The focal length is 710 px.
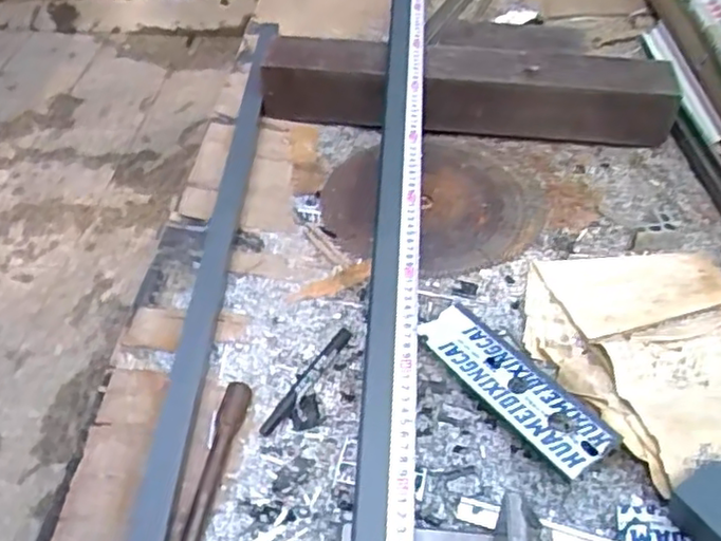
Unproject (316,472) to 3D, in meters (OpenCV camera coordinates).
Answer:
(-0.038, 0.173, 0.607)

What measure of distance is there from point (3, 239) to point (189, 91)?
0.701 metres

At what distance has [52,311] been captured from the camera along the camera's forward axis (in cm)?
163.6

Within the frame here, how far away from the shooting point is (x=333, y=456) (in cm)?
61.8

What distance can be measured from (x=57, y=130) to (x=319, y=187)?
59.16 inches

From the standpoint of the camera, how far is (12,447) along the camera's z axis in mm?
1421

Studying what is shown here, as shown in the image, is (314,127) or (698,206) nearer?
(698,206)

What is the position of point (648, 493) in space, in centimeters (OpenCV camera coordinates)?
(24.3, 18.8, 59.8)

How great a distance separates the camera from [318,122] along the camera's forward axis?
0.958 m

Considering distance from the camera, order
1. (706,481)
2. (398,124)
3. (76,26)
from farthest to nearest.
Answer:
(76,26) → (398,124) → (706,481)

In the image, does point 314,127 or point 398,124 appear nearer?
point 398,124

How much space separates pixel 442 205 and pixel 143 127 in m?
1.488

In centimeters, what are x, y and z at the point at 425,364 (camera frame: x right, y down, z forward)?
(6.4, 9.2, 69.4)

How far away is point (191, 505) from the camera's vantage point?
57.4 cm

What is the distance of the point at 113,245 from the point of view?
1794mm

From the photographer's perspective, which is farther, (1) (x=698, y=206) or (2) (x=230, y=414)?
(1) (x=698, y=206)

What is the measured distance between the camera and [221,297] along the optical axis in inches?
29.40

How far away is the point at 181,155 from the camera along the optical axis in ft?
6.594

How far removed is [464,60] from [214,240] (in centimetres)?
39.8

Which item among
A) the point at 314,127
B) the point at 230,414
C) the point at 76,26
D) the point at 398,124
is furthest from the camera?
the point at 76,26

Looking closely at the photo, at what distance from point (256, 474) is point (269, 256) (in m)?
0.271

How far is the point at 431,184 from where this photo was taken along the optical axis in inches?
34.78

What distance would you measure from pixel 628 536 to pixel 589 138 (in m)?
0.549
